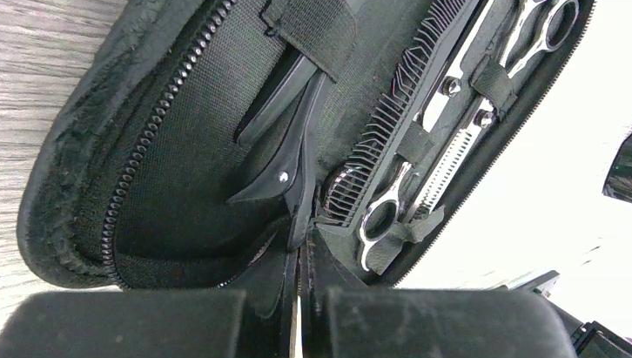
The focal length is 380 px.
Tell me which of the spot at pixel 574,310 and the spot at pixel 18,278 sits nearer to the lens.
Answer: spot at pixel 18,278
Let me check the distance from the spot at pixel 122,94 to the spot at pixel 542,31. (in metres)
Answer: 0.192
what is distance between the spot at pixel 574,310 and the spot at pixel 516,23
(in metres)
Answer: 0.727
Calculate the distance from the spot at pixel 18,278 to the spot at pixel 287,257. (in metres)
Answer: 0.078
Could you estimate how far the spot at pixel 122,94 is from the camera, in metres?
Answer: 0.089
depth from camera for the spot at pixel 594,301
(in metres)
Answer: 0.685
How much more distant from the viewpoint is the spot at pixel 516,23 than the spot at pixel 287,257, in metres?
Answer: 0.076
